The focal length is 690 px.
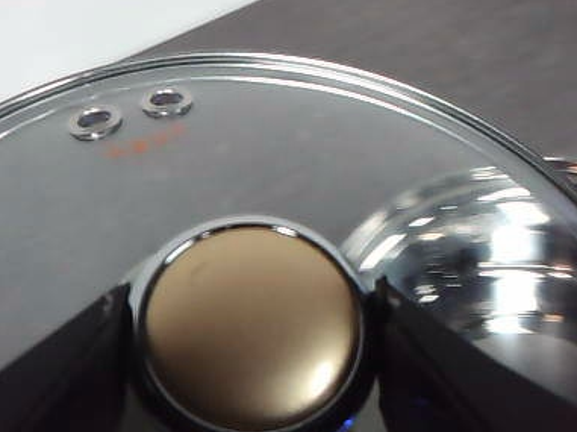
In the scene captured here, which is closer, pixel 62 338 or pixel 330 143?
pixel 62 338

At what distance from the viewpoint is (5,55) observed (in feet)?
2.40

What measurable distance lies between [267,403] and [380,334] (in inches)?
0.97

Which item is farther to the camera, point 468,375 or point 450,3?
point 450,3

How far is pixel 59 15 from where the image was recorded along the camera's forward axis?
0.72 meters

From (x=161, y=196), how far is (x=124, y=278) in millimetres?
25

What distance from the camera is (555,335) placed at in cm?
17.5

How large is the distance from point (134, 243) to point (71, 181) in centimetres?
2.5

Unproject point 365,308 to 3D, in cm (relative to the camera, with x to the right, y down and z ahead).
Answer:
(1.4, 1.7, 12.6)

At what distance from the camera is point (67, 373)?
0.314ft

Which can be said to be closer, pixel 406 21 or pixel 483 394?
pixel 483 394

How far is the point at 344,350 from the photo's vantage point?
112 millimetres

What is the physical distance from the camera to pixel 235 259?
0.390ft

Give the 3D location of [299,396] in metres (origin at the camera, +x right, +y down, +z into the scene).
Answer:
(0.002, 0.028, 0.108)

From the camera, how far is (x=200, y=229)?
0.12 m

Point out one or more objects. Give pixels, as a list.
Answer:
- lid (29, 211)

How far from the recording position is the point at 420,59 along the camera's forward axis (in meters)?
0.69
